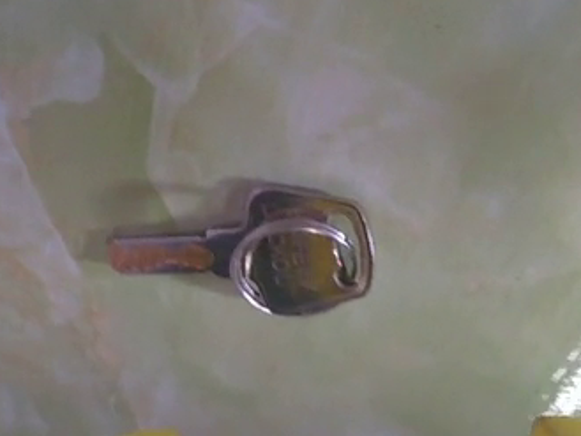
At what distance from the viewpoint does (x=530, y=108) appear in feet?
0.339

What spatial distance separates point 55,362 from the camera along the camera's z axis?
0.158 m

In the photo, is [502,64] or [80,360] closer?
[502,64]

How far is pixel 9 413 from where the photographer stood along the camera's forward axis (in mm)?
170

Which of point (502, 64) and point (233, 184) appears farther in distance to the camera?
point (233, 184)

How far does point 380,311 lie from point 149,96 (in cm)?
5.7

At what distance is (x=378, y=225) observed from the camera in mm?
120

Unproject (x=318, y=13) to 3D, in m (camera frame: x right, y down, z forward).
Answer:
(0.004, -0.032, 0.105)

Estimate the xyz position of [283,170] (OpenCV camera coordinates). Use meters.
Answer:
(-0.001, -0.008, 0.120)

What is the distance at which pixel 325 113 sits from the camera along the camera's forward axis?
11.3 cm

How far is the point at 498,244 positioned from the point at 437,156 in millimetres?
19

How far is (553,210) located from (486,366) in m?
0.035

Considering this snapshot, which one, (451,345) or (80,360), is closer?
(451,345)

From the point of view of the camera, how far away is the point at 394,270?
0.124 m

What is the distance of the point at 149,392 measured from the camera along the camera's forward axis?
0.155m

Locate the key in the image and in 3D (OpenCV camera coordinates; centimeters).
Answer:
(269, 258), at (-0.4, 0.7, 12.8)

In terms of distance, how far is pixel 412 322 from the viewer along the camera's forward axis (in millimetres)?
128
